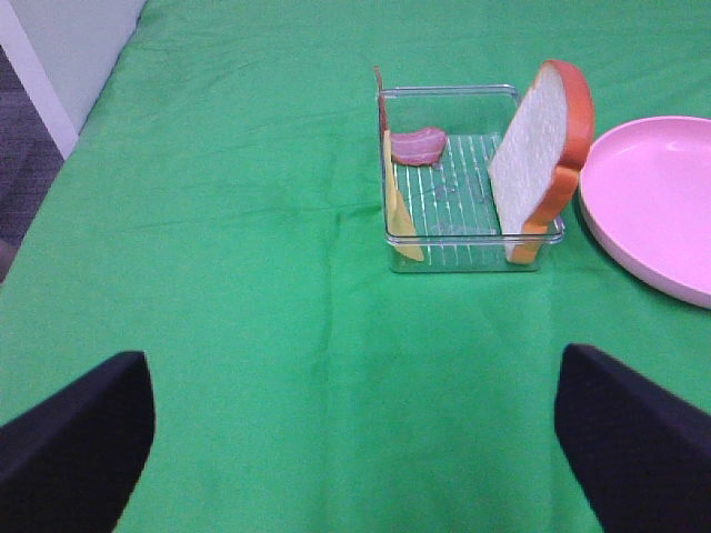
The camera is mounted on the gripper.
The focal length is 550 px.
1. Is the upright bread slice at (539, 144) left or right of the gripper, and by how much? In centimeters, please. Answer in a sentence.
It's 14.1 cm to the right.
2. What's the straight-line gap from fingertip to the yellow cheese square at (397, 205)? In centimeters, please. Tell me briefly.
About 30.9 cm straight-line.
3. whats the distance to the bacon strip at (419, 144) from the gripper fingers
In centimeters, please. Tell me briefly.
Estimated at 43.8 cm.
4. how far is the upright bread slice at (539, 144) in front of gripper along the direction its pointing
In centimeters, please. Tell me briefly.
Around 29.9 cm forward.
